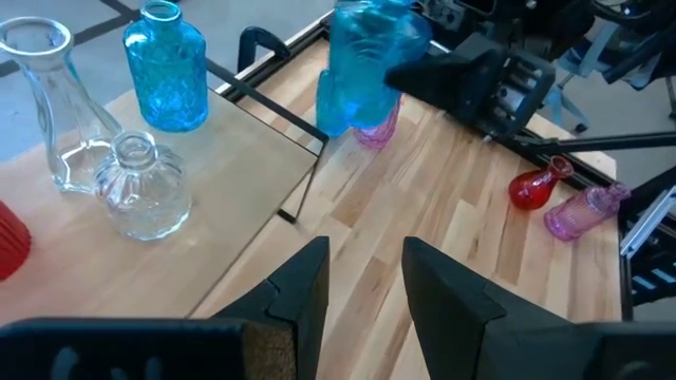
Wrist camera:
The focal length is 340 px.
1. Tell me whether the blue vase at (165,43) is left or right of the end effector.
left
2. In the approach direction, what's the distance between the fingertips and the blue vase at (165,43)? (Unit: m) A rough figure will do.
0.20
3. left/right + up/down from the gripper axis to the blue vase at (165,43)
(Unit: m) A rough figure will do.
left by 0.15 and up by 0.08
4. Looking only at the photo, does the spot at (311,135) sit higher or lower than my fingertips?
higher
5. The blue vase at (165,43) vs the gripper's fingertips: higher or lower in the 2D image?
higher
